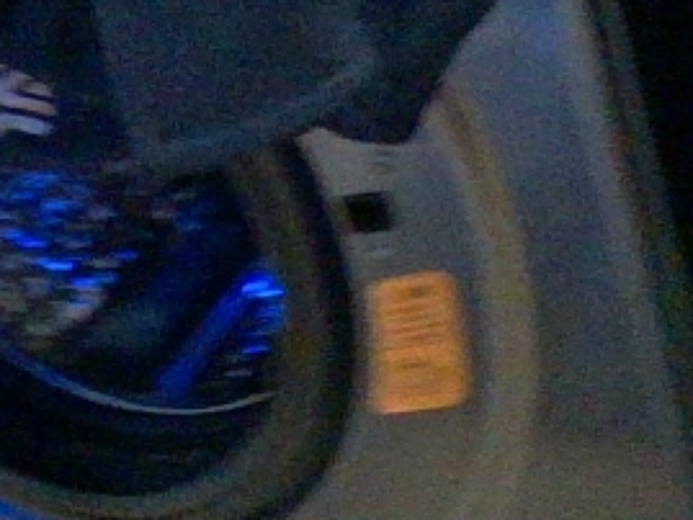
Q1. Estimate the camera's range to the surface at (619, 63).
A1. I'd say 31.7 cm.

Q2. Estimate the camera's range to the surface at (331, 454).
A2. I'd say 43.7 cm.

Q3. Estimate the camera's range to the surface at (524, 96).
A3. I'd say 31.9 cm.

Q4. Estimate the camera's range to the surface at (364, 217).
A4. I'd say 36.4 cm.

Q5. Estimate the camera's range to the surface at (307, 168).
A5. I'd say 36.7 cm.

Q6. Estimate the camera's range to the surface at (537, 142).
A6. I'd say 32.5 cm.

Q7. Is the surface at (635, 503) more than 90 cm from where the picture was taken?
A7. no

